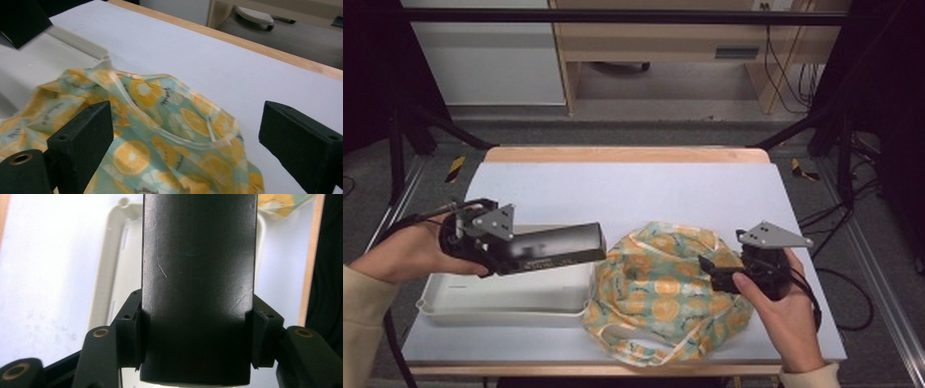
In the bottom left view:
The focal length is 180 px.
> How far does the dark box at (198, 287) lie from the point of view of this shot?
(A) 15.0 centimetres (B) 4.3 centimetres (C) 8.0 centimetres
C
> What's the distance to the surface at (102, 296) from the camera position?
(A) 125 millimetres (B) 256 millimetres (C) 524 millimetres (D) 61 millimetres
B
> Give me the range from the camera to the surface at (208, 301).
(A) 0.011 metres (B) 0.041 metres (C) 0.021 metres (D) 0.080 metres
D
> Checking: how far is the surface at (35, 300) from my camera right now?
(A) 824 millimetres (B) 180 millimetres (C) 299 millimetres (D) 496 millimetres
C
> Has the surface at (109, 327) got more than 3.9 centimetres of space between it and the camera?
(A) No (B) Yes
B
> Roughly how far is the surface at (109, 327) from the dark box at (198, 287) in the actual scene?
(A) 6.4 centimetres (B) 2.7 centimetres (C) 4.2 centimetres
C
